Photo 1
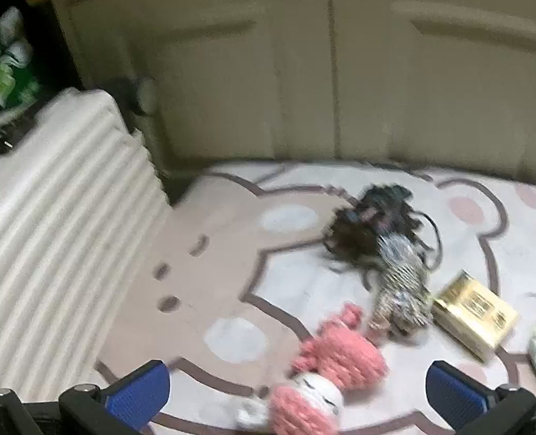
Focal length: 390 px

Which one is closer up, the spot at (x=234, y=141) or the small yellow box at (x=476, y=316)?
the small yellow box at (x=476, y=316)
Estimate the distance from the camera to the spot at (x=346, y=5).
37.7 cm
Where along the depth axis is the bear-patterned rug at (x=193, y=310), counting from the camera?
36.8 cm
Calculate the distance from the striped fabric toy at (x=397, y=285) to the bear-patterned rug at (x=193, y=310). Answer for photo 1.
19.5 cm
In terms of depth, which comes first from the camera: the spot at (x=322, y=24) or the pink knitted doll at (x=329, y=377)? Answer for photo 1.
the pink knitted doll at (x=329, y=377)
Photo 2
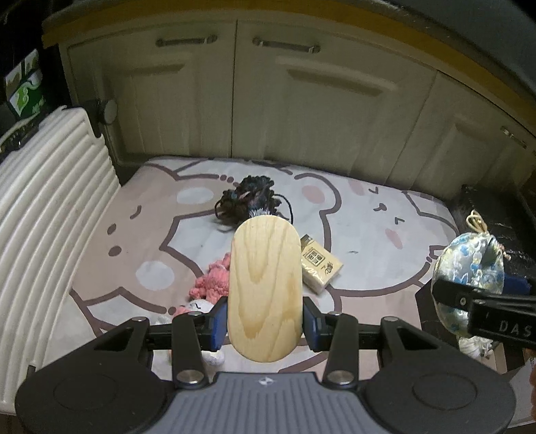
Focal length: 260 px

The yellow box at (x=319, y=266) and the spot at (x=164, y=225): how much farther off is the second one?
5.8 cm
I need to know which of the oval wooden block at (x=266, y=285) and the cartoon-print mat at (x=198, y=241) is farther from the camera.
the cartoon-print mat
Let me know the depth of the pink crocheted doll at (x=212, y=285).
29.0 cm
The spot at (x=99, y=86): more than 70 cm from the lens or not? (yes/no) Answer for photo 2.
no
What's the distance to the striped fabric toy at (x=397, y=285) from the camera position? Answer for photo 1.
32.5 cm
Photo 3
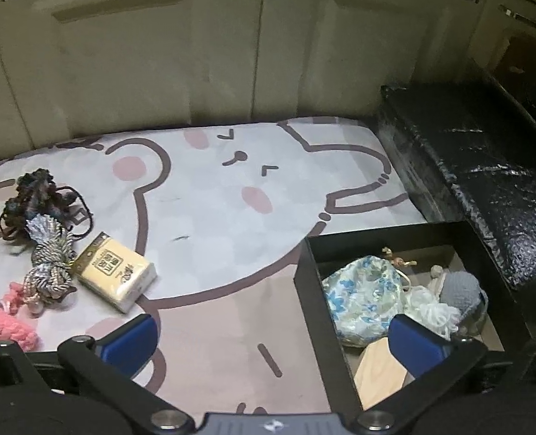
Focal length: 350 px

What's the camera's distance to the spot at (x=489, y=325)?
28.8 cm
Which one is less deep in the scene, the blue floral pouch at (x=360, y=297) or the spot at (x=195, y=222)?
the blue floral pouch at (x=360, y=297)
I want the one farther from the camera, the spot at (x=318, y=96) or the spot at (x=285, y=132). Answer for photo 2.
the spot at (x=285, y=132)
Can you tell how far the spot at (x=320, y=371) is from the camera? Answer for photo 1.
27.8 cm
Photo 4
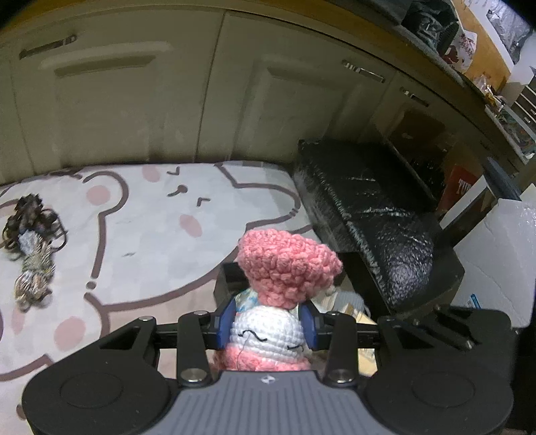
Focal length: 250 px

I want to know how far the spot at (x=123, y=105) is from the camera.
31.5 cm
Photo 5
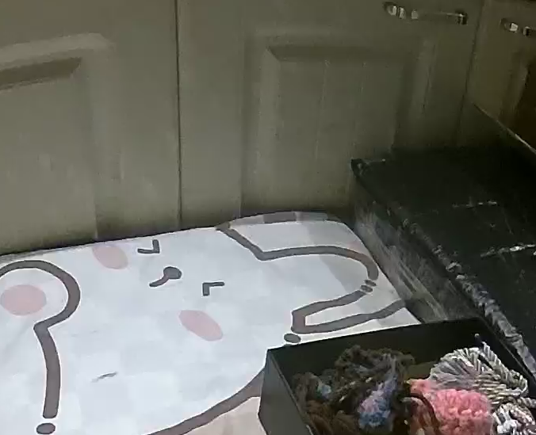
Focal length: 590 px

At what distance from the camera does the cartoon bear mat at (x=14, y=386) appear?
42.7 cm
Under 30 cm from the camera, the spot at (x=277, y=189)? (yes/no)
no
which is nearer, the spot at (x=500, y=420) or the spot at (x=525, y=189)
the spot at (x=500, y=420)
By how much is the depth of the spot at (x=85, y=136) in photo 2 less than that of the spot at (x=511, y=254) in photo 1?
5.0 cm
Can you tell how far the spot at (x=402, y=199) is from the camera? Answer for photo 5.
59.0 cm
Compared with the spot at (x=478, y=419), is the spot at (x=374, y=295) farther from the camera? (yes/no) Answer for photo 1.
yes
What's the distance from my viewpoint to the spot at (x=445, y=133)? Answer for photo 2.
40.9 cm
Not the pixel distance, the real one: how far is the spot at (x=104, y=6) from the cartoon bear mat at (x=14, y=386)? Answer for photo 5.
33.9 cm
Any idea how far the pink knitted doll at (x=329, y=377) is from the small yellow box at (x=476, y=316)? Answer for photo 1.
14.2 cm
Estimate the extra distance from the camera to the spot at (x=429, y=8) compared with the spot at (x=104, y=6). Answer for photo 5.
9.7 cm
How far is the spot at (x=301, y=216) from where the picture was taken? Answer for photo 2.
42.6 cm
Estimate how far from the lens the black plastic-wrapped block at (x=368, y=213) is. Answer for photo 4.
36.0 cm
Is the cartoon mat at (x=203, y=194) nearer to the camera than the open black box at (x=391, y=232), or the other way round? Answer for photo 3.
the open black box
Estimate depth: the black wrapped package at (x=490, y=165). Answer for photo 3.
35.7 cm
